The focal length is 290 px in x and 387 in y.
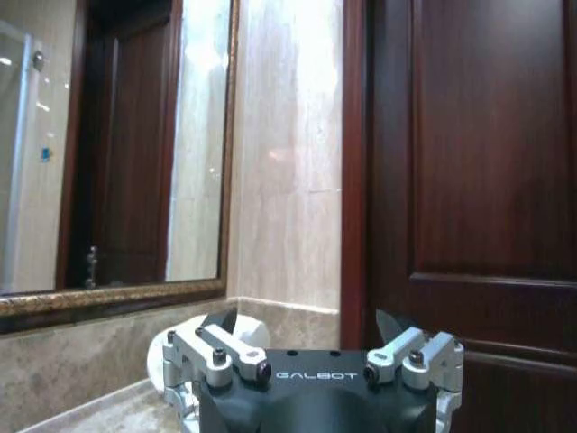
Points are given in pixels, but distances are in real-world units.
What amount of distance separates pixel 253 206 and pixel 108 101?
114.1cm

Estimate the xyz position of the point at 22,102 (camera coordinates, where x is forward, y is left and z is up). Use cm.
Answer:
(178.9, 162.3, 53.8)

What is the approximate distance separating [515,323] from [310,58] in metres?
0.888

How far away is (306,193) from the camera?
1009 mm

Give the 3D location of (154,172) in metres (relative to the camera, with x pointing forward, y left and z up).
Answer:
(1.441, 0.663, 0.176)

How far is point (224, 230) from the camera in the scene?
38.33 inches

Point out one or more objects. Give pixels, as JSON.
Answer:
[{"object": "towel", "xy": [158, 356]}]

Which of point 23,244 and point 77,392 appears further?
point 23,244

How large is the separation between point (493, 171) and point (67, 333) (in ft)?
3.604

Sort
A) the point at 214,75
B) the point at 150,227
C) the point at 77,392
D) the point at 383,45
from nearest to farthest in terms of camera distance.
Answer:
the point at 77,392, the point at 383,45, the point at 214,75, the point at 150,227

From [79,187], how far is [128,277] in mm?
484

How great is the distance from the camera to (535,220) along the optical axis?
807 mm

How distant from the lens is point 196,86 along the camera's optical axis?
1.266 metres

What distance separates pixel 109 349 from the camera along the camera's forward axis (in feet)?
2.077

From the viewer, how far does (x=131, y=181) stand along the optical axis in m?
1.514

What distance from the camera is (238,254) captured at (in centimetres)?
108.7

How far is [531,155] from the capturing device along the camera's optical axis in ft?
2.699

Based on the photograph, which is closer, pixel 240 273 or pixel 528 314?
pixel 528 314
